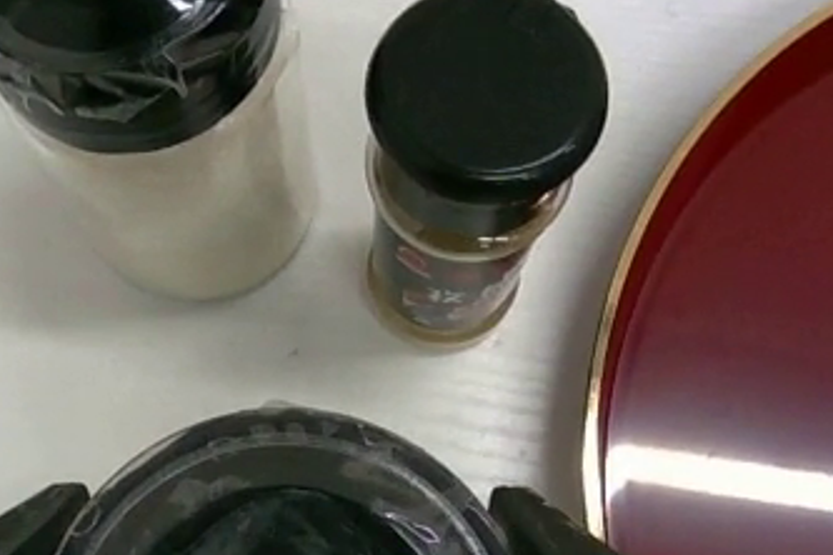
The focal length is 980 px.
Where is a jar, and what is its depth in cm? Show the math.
Position in the image: (484, 81)
Endpoints: (368, 165), (581, 165)
Size in pixels = 581 − 368 = 213 px
True size ≈ 3.8 cm
Depth = focal length × true size ÷ size in pixels = 980 × 3.8 ÷ 213 = 17.5 cm
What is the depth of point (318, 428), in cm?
12.1
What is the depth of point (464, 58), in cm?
16.6
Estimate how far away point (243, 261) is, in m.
0.25
